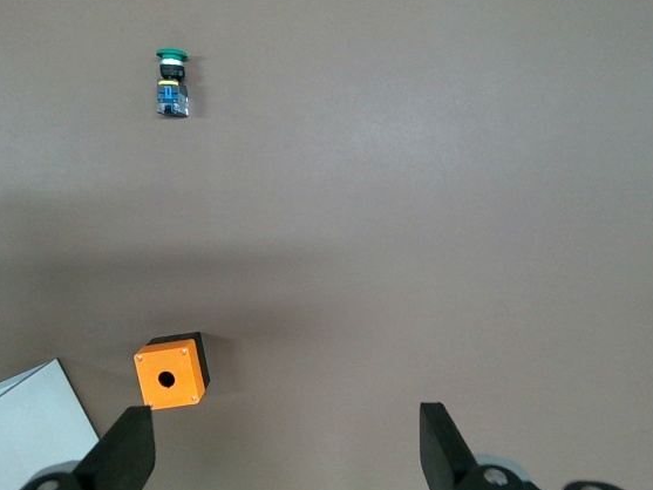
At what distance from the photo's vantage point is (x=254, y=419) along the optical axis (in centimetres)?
66.1

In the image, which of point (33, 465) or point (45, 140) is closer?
point (33, 465)

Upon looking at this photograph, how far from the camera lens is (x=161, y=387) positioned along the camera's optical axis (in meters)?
0.582

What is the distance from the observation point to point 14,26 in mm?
583

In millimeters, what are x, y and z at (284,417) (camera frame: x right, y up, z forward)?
(-62, -254, 661)

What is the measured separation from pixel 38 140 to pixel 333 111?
0.402 m

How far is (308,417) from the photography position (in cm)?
66.1

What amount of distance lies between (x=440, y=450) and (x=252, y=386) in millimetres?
568

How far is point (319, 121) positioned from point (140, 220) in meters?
0.281

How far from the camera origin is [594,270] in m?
0.631

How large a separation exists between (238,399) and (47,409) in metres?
0.248

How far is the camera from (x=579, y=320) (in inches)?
25.23

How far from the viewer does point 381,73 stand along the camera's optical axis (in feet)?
1.951

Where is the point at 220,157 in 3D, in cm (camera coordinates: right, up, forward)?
(-14.2, 11.8, 60.9)

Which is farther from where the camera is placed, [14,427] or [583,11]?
[583,11]

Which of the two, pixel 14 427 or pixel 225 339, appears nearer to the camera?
pixel 14 427

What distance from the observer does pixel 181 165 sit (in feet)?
2.002

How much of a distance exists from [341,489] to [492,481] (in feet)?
2.151

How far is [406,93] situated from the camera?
59.8 centimetres

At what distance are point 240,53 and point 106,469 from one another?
570 mm

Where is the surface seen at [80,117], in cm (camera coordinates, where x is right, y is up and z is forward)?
(-33.1, 17.1, 60.0)
